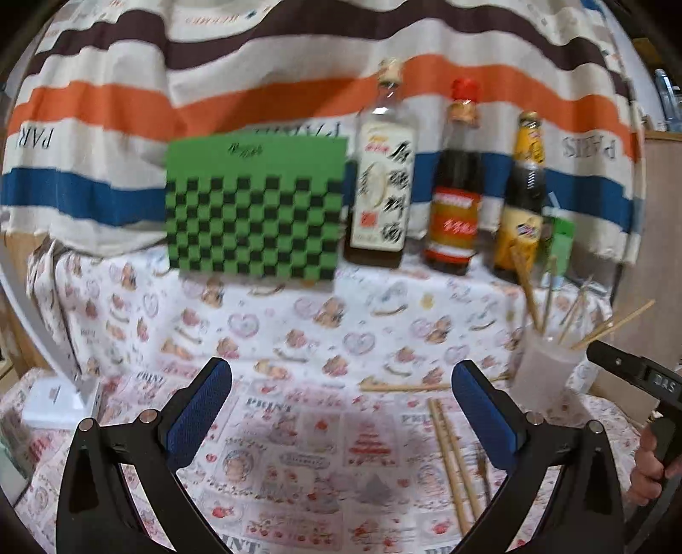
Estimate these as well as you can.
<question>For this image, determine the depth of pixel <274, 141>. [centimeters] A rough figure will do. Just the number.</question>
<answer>19</answer>
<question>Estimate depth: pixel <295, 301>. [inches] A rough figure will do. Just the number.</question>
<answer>11</answer>
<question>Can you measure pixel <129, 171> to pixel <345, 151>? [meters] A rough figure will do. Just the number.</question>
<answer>0.27</answer>
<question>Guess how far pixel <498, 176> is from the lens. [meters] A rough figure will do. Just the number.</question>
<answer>0.28</answer>
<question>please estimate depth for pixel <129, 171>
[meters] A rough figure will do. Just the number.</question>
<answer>0.23</answer>
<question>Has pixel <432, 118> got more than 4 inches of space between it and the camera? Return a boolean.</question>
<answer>True</answer>
